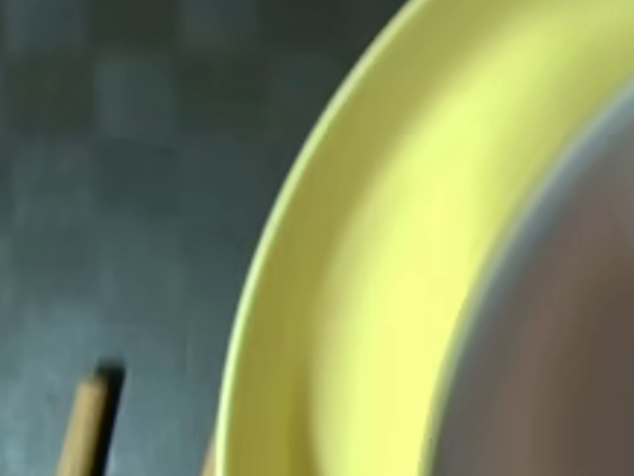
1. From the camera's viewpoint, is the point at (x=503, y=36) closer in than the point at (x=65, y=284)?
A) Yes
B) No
A)
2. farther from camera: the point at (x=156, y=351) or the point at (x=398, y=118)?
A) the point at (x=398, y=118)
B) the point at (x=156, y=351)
B)
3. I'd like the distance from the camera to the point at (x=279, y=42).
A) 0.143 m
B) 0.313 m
A)
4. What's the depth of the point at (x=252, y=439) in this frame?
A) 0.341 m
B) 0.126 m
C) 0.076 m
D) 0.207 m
B)
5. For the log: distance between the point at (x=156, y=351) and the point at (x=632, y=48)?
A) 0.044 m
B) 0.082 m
B)
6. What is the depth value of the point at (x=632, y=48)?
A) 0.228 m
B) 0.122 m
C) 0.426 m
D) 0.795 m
B)
